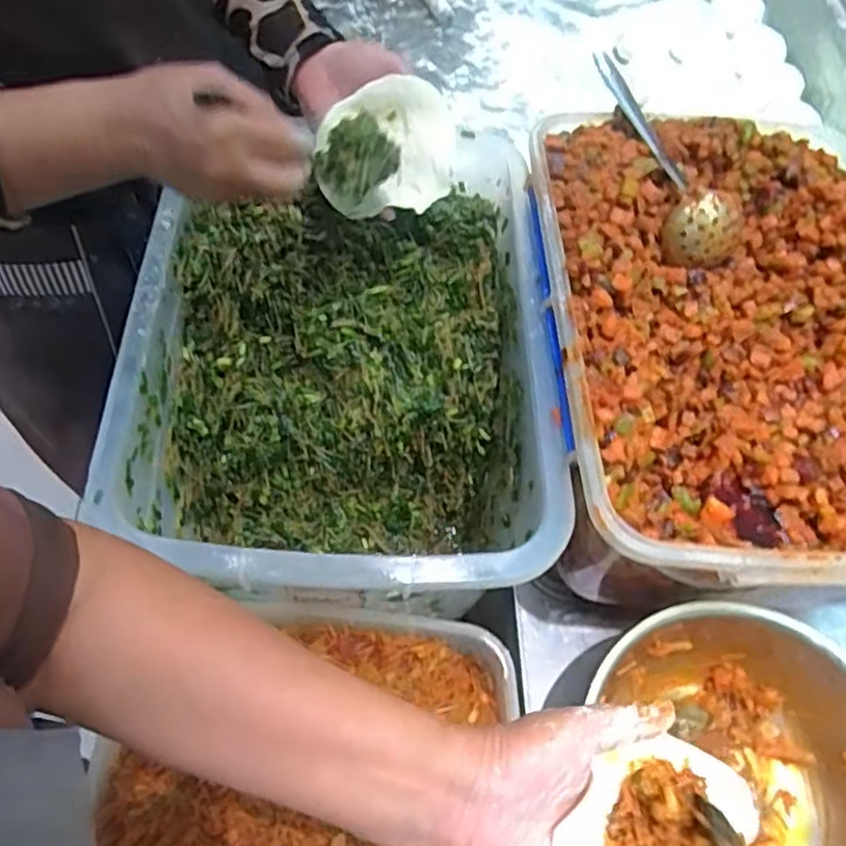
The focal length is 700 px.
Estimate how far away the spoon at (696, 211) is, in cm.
59.9
